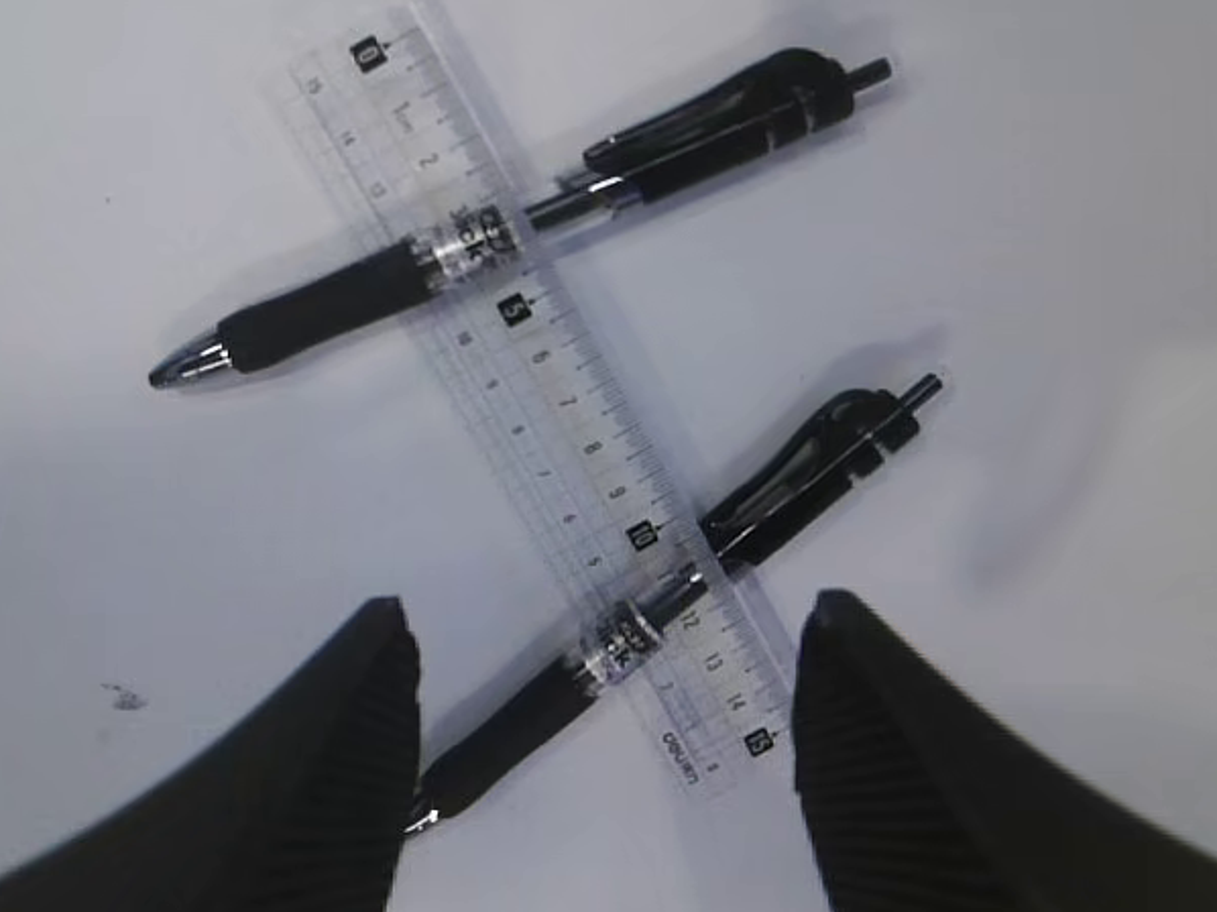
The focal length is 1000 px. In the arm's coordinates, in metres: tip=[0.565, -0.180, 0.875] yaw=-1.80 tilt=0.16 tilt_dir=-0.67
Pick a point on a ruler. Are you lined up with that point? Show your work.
Ruler: at (548, 400)
Going straight down, the gripper lands at: (569, 444)
Offset right in the picture ≈ -0.004 m
Offset up in the picture ≈ 0.008 m
Picture right, in the arm's axes = (cos(yaw), sin(yaw)) = (cos(-1.80), sin(-1.80)) = (-0.227, -0.974)
Picture up, in the arm's axes = (-sin(yaw), cos(yaw)) = (0.974, -0.227)
Move = offset right * picture right + offset up * picture up = -0.004 * (-0.227, -0.974) + 0.008 * (0.974, -0.227) = (0.009, 0.002) m
New position = tip + move = (0.565, -0.180) + (0.009, 0.002) = (0.574, -0.178) m
Distance to move = sqrt(0.009^2 + 0.002^2) = 0.009 m
Lined up (within 0.02 m)? 0.009 < 0.02, so yes
